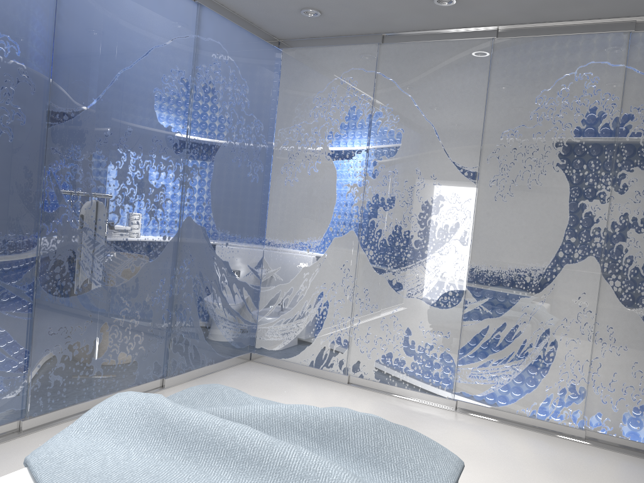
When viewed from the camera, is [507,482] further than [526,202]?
No

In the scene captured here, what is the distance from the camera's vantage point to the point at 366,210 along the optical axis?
14.3ft

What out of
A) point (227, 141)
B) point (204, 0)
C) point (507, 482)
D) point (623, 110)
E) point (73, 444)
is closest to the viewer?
point (73, 444)

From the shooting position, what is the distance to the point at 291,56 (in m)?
4.65

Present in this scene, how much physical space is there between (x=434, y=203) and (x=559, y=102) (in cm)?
108

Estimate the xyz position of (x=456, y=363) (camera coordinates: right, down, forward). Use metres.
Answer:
(0.98, 0.88, 4.04)

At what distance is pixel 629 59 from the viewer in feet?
11.8

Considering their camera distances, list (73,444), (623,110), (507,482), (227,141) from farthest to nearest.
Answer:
(227,141) → (623,110) → (507,482) → (73,444)

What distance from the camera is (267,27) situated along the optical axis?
4401 mm

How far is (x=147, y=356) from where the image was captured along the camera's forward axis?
3.76 metres

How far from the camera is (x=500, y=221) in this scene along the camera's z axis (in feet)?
12.9

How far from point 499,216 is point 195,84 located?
7.59 ft

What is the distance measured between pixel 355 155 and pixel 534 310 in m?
1.75

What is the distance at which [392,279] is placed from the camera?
4.27 meters

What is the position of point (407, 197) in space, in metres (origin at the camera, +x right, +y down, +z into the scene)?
(0.65, -0.34, 4.21)

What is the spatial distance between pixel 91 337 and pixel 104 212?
747 millimetres

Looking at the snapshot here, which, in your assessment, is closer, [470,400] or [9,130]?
[9,130]

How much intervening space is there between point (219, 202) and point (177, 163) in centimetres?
53

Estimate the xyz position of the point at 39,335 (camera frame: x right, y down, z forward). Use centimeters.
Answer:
(-153, 51, 302)

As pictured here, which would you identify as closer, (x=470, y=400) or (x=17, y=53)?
(x=17, y=53)

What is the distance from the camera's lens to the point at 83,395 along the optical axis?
3.32 metres

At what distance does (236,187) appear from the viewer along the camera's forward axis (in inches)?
173

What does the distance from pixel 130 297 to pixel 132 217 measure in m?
0.51
